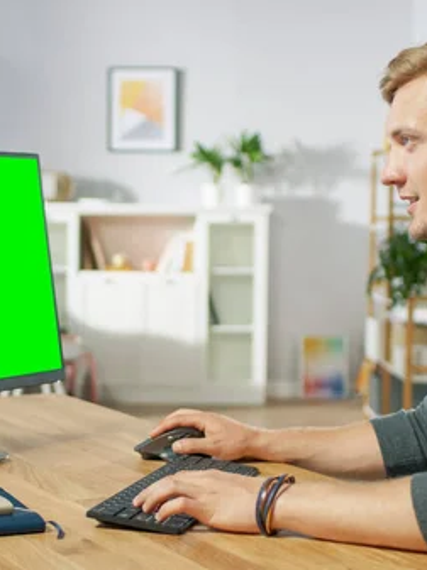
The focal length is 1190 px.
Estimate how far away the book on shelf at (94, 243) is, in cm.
740.2
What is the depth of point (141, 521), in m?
1.31
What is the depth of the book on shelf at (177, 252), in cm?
729.3
